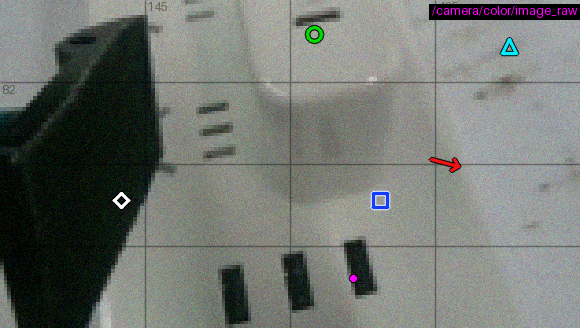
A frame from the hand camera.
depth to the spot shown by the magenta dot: 15cm
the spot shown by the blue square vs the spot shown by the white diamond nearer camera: The spot shown by the white diamond
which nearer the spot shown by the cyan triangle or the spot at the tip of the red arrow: The spot at the tip of the red arrow
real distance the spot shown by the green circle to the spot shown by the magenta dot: 6cm
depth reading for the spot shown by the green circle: 11cm
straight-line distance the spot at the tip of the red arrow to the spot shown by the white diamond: 9cm
